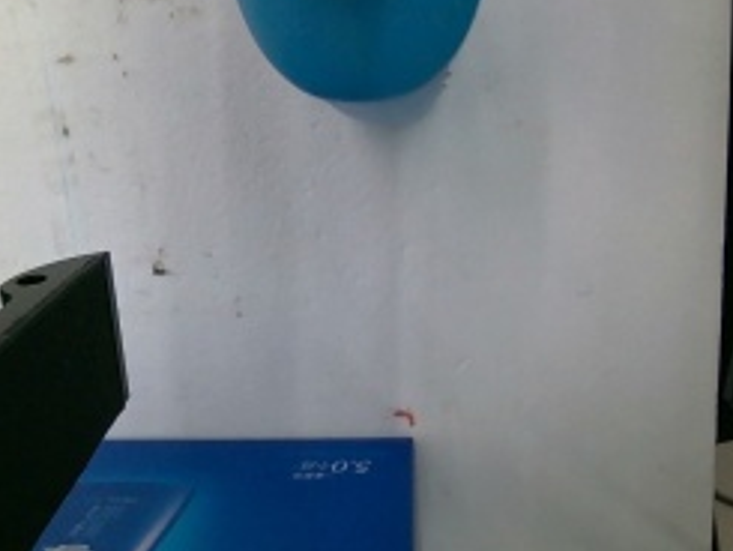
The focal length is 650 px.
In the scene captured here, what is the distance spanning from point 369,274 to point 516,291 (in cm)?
6.7

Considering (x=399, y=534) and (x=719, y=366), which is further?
(x=719, y=366)

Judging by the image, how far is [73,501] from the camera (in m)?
0.268

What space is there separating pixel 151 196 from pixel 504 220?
16.0 cm

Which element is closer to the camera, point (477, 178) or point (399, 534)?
point (399, 534)

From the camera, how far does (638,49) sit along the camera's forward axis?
0.884 feet

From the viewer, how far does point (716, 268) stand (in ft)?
0.943

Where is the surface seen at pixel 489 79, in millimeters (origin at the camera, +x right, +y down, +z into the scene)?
(52, -84, 276)

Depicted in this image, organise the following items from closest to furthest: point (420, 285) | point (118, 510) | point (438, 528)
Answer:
point (118, 510) → point (420, 285) → point (438, 528)

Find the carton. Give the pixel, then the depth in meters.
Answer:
(228,534), 0.245 meters

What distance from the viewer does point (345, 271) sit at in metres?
0.299

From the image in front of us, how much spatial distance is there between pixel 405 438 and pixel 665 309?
134mm

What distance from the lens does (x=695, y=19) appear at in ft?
0.871

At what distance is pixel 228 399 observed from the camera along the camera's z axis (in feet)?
1.036

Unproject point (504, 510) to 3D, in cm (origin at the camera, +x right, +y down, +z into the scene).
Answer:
(6.7, 11.5, 31.9)

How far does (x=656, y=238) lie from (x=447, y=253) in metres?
0.092

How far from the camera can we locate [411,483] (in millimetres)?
273

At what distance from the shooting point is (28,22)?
28.3cm
